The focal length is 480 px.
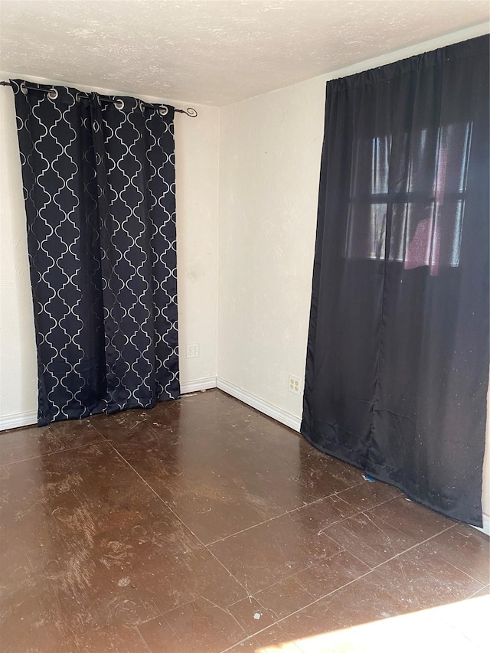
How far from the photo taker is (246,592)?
5.98 ft

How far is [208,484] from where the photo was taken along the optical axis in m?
2.55

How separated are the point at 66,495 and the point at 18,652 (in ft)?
2.99

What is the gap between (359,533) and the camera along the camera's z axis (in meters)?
2.17

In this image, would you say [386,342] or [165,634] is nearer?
[165,634]

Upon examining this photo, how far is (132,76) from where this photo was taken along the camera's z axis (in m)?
2.83

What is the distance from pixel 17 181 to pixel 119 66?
0.95 meters

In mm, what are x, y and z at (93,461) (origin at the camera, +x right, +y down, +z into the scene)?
(-871, 773, 2762)

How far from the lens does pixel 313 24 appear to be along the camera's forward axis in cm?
202

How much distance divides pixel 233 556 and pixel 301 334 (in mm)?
1474

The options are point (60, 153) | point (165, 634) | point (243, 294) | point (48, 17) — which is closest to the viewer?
point (165, 634)

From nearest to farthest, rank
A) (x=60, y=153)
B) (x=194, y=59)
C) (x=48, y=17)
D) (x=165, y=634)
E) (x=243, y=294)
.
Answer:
(x=165, y=634), (x=48, y=17), (x=194, y=59), (x=60, y=153), (x=243, y=294)

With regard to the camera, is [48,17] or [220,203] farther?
[220,203]

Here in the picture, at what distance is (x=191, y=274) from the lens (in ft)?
12.3

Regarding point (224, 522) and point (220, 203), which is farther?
point (220, 203)

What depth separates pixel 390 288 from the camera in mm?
2445

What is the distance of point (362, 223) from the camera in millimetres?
2551

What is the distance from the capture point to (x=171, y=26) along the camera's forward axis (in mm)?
2049

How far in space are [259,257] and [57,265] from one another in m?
1.35

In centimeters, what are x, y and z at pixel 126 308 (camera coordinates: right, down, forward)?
(-83, -13, 337)

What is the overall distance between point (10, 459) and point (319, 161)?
97.9 inches

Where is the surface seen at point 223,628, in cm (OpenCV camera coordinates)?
(-7, 104, 166)

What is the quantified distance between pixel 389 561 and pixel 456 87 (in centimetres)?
201
